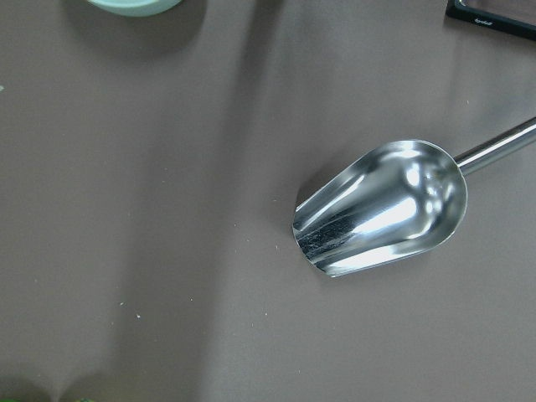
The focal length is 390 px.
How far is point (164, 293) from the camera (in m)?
0.359
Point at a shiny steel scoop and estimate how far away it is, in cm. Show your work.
Pixel: (381, 210)
Edges: (403, 141), (436, 246)
Size in the image = sqrt((436 - 403)^2 + (246 - 141)^2) = 110 px
True size: about 9.4 cm
Distance from the camera = focal length * true size / size in the image = 390 * 9.4 / 110 = 33.3 cm
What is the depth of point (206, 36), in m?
0.359
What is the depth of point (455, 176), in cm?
31.8
